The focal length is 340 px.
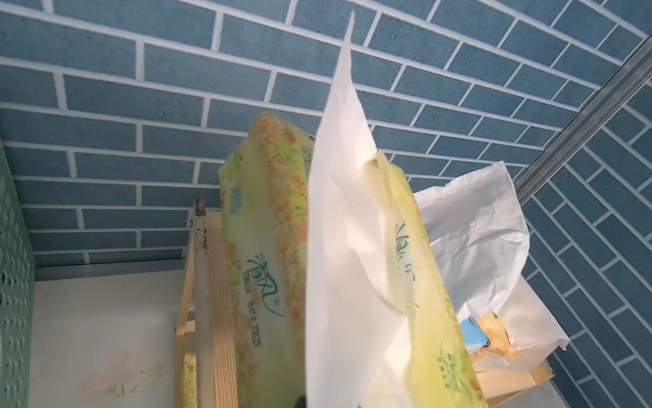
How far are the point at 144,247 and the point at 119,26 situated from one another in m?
0.287

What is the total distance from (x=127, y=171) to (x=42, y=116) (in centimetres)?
9.0

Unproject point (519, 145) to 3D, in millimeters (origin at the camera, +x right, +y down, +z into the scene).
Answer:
(363, -101, 639)

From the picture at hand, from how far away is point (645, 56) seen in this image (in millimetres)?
550

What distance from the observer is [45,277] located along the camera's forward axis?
17.15 inches

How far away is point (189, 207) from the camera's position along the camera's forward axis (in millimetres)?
452

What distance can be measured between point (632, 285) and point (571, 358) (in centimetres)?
17.6

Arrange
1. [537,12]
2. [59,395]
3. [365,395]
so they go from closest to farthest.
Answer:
[365,395] < [59,395] < [537,12]

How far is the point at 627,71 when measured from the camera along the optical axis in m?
0.569

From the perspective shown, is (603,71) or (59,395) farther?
(603,71)

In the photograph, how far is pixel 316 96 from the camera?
39.5 centimetres

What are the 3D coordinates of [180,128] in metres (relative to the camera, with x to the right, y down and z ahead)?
(-0.159, -0.076, 0.368)

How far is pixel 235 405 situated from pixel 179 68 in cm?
27.6

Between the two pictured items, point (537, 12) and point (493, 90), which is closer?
point (537, 12)

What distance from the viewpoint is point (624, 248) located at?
592 millimetres

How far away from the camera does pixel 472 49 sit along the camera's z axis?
16.70 inches

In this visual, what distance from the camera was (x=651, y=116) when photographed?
22.17 inches
